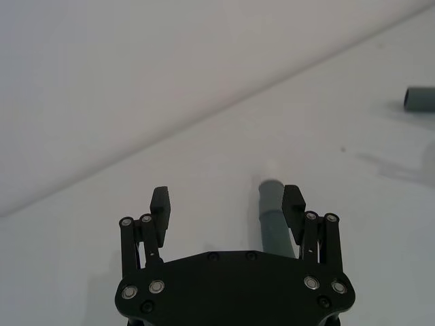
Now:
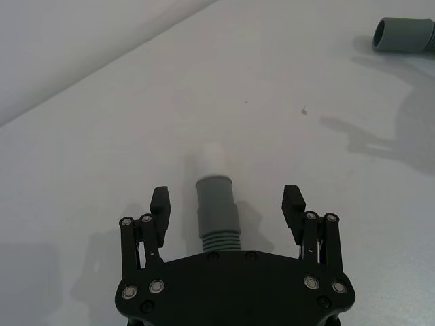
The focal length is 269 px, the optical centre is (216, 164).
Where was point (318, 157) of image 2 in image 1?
[352, 179]
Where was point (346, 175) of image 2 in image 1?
[375, 192]
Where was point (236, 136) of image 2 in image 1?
[289, 163]
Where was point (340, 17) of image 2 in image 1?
[377, 89]
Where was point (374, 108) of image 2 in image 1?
[403, 149]
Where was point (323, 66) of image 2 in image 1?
[361, 121]
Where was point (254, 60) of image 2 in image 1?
[306, 117]
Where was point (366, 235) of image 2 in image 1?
[390, 231]
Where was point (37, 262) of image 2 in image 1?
hidden
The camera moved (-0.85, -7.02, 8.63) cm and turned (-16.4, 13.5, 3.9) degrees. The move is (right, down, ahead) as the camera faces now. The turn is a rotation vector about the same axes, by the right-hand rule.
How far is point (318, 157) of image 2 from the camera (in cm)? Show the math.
Same point in image 1: (352, 179)
Lens distortion: small
Corrected for the turn = (352, 179) rotated by (16.4, -13.5, -3.9) degrees = (280, 96)
Disparity in y = 96 - 157 = -61 px
Pixels from centre = 96 - 164 = -68 px
Depth = (focal length * move down - pixels from centre * move ahead) / disparity = (269 * (-7.02) - (-68) * 8.63) / (-61) = (-1888.38 - (-586.84)) / (-61) = -1301.54 / (-61) = 21.3 cm
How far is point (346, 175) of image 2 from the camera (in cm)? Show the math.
Same point in image 1: (375, 192)
Lens distortion: small
Corrected for the turn = (375, 192) rotated by (16.4, -13.5, -3.9) degrees = (299, 107)
Disparity in y = 107 - 175 = -68 px
Pixels from centre = 107 - 164 = -57 px
Depth = (focal length * move down - pixels from centre * move ahead) / disparity = (269 * (-7.02) - (-57) * 8.63) / (-68) = (-1888.38 - (-491.91)) / (-68) = -1396.47 / (-68) = 20.5 cm
